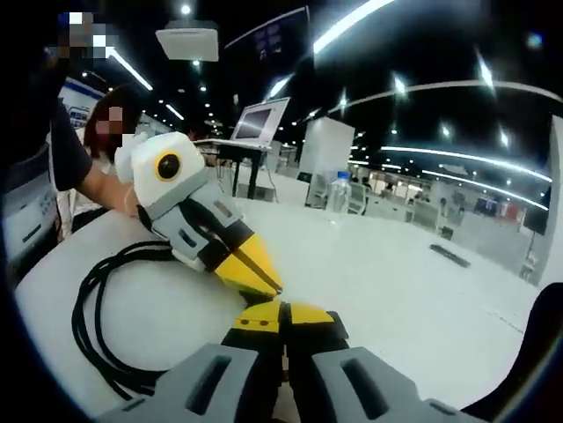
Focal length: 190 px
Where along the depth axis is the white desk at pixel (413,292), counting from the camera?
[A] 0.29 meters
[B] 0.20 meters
B
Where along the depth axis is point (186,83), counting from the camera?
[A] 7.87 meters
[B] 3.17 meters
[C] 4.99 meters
B
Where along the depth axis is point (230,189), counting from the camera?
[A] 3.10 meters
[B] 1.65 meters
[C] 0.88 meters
B
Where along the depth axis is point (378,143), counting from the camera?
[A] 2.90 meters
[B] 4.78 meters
B
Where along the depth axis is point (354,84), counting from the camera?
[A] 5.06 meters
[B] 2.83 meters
B
